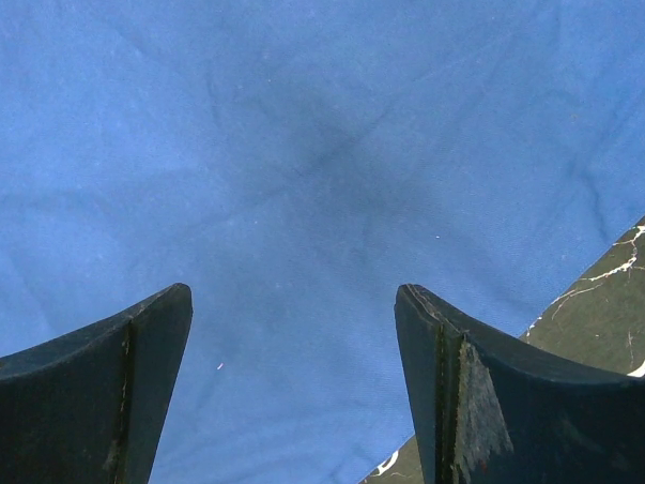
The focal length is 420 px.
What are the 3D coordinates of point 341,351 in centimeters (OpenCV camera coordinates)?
(1.1, 6.6, 25.2)

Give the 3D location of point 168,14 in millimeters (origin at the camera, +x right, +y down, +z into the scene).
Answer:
(-81, -119, 218)

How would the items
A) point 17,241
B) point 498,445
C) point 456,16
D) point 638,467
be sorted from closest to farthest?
point 638,467, point 498,445, point 456,16, point 17,241

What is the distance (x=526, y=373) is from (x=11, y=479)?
8.0cm

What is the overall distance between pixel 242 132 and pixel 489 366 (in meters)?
0.189

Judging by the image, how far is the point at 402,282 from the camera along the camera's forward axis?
0.794 ft

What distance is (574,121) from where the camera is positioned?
222 mm

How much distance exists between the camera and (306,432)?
0.868ft

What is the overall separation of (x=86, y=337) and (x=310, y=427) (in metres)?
0.203

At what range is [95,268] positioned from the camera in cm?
24.7

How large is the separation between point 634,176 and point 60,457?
27.3 centimetres

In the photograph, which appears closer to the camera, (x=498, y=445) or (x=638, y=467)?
(x=638, y=467)

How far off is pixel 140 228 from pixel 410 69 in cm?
17.3

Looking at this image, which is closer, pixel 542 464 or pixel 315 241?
pixel 542 464

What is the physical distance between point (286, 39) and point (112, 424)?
0.645 ft

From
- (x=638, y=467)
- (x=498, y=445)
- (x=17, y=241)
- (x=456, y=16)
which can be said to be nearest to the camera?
(x=638, y=467)

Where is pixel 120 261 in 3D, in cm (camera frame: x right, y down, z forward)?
(-12.0, 1.2, 24.6)

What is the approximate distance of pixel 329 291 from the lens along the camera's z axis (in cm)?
24.5

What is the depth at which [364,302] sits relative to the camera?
0.245 m

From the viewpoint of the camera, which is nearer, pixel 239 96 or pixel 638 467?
pixel 638 467

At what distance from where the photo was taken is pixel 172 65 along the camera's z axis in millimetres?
223

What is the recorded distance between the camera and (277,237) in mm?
240

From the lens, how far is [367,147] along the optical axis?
22.8 centimetres
